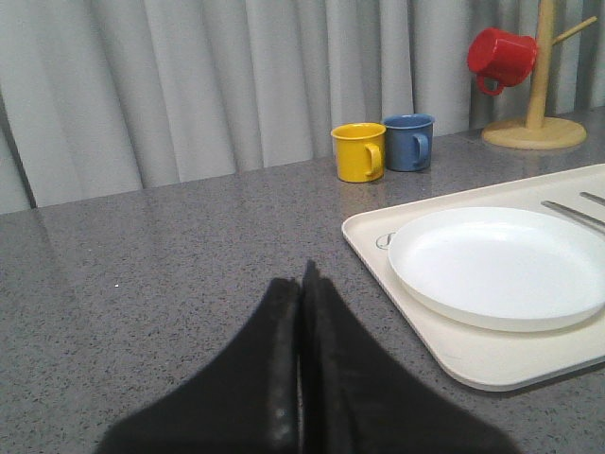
Input: From this vantage point, how far off is the tray at pixel (473, 363) (mm)? Answer in a sentence.
Output: I'd say 327 mm.
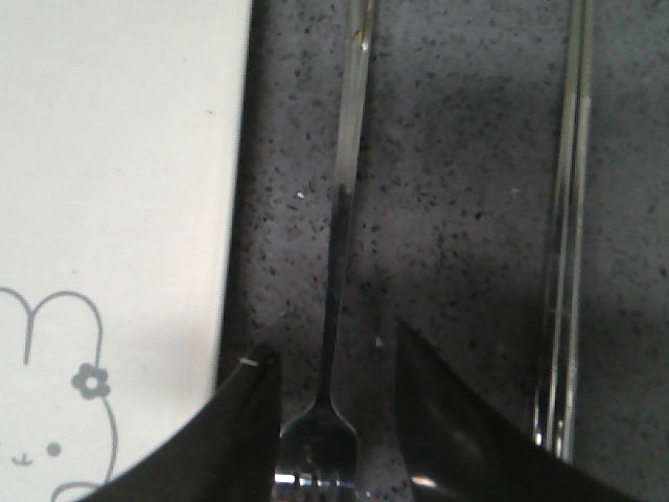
Input: From this vantage point, how far off is the chopsticks at pixel (568, 229) (mm)? Answer in a sentence.
Output: I'd say 168 mm.
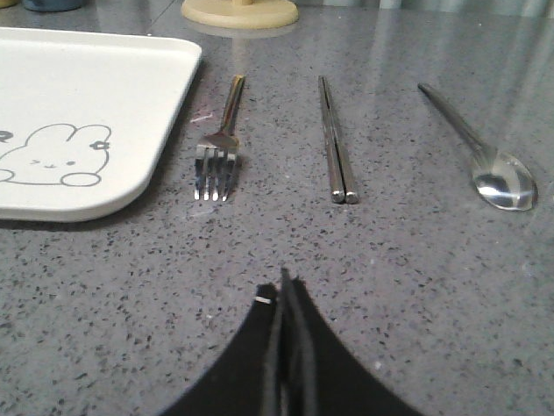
Input: From this vantage point, how far off is the surface at (313, 246) (mm)? Answer in a sentence.
Output: I'd say 205 mm.
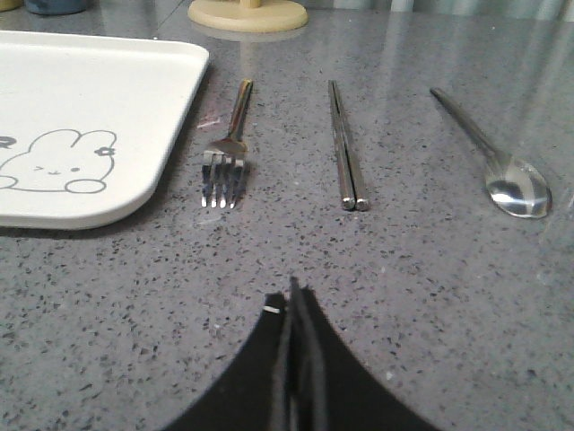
Input: From this vantage point, how far off is the spoon at pixel (498, 162) (mm)? Answer in a sentence.
Output: I'd say 283 mm.
